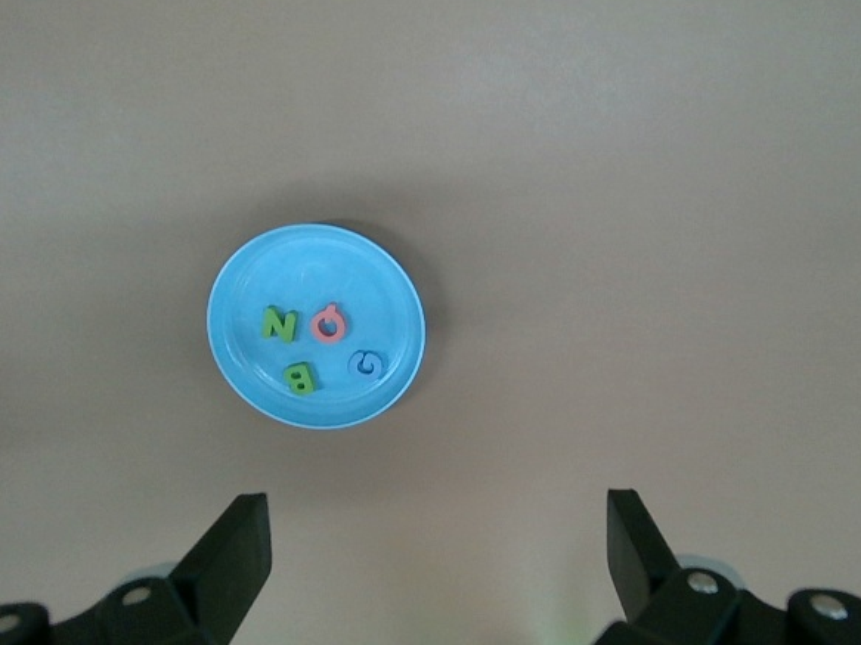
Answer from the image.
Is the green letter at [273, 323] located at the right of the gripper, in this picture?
Nope
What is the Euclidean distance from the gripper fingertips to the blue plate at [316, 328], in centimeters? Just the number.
39.6
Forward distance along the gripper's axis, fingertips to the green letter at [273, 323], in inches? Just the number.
14.6
